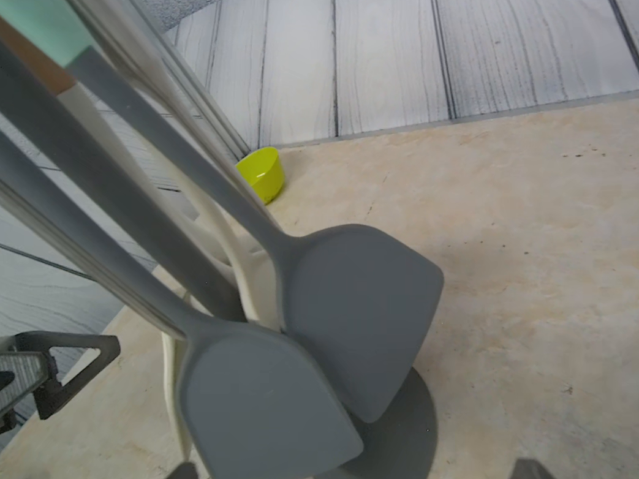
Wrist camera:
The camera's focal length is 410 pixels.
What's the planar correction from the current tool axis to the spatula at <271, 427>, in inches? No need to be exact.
It's 2 inches left and 4 inches down in the gripper's frame.
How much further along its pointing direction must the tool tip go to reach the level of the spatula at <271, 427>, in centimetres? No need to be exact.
The spatula at <271, 427> is 9 centimetres ahead.
